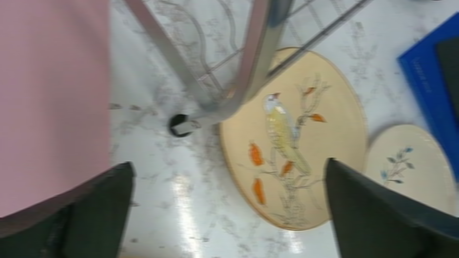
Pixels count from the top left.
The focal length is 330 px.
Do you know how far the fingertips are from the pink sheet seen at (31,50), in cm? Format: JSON {"value_cm": 22.7}
